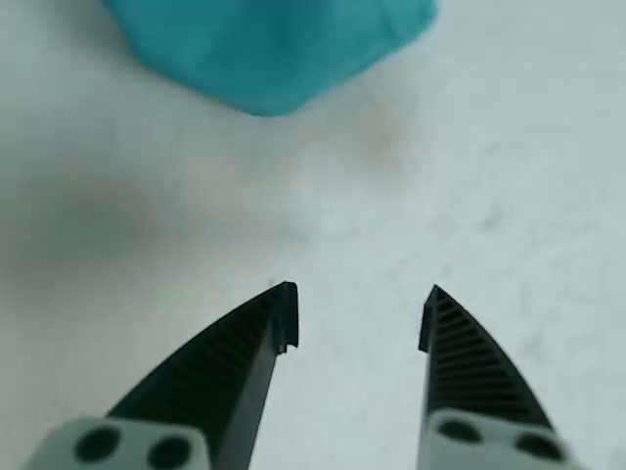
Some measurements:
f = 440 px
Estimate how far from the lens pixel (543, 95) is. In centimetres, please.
17.4 centimetres, roughly.
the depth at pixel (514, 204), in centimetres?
18.2 centimetres.
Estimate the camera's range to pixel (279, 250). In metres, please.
Looks like 0.178 metres.
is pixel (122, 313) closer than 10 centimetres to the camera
no
